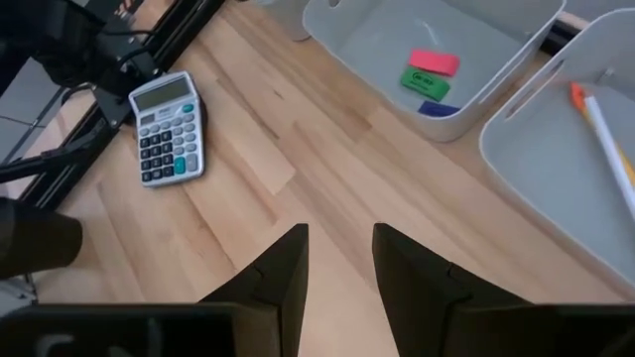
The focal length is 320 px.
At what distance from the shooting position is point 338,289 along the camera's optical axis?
0.328 meters

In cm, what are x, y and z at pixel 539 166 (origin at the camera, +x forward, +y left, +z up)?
(27.7, -19.5, 1.3)

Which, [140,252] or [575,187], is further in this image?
[140,252]

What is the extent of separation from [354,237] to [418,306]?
26.3 centimetres

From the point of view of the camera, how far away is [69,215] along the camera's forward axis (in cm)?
54.8

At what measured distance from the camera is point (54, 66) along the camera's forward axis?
1.395 ft

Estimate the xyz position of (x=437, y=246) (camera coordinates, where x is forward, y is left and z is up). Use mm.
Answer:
(300, -114, -61)

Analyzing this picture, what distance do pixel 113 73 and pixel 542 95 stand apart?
1.782 ft

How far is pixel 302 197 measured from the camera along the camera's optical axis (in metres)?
0.370

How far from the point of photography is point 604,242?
24.7 centimetres

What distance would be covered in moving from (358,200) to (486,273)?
13.5 centimetres

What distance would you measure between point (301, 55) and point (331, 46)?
6.9 centimetres

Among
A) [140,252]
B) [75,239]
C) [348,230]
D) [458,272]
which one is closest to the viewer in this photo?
[458,272]

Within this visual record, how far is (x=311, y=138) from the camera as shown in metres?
0.383

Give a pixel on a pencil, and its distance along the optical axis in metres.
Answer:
(606, 134), 0.254 metres

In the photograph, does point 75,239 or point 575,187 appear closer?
point 575,187

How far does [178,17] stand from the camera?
519 mm

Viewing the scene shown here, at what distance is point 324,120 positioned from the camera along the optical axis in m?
0.381
